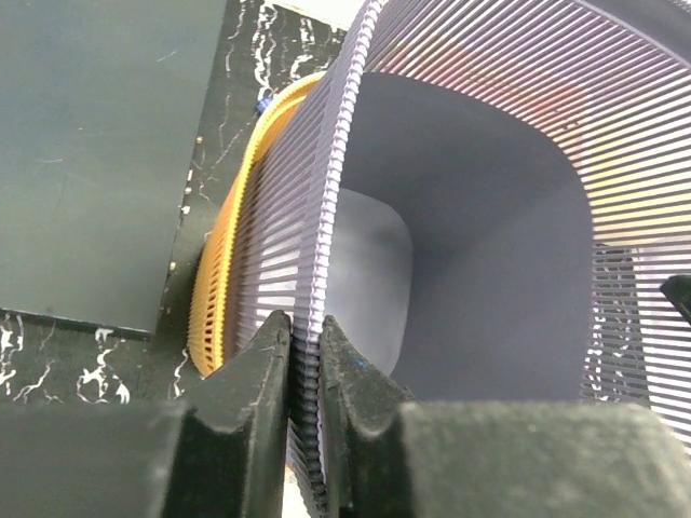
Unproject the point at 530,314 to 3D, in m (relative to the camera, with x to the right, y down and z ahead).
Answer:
(0.131, 0.040, 0.341)

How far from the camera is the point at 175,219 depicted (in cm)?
49.6

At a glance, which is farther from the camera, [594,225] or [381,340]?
[381,340]

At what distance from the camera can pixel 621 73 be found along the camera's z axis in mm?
268

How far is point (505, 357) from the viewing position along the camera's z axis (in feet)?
1.131

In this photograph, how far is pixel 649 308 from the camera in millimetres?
278

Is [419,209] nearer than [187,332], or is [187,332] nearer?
[419,209]

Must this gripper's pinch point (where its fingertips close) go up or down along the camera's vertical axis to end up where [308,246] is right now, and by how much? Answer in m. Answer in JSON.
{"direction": "up", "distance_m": 0.023}

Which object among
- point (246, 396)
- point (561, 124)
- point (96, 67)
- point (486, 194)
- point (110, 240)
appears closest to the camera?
point (246, 396)

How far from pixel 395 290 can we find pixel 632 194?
210mm

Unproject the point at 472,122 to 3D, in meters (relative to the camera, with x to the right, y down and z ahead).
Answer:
(0.089, -0.096, 0.336)

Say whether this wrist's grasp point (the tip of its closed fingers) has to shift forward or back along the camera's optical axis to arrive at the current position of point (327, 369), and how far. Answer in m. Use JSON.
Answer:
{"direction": "back", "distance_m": 0.046}

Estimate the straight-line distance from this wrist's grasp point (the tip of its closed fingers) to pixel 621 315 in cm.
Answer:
22.8

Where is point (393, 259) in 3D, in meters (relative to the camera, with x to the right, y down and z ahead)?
(0.045, 0.001, 0.451)

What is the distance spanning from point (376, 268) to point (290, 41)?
411 mm

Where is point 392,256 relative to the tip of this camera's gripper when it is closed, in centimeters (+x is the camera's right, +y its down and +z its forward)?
(5.8, -2.2, 30.3)

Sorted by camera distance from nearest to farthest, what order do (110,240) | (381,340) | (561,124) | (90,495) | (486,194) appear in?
(90,495) → (561,124) → (486,194) → (381,340) → (110,240)

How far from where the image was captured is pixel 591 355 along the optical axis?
0.297 metres

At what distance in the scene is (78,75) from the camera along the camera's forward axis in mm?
485

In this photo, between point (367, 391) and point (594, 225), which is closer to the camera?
point (367, 391)

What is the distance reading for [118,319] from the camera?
0.445 meters

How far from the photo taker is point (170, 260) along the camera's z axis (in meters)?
0.484

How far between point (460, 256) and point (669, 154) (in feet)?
0.552

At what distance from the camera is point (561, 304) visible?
324 mm

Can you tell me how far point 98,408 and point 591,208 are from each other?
0.340 metres

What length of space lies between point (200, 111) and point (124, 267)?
0.205 metres

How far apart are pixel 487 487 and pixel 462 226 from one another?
38.8 cm
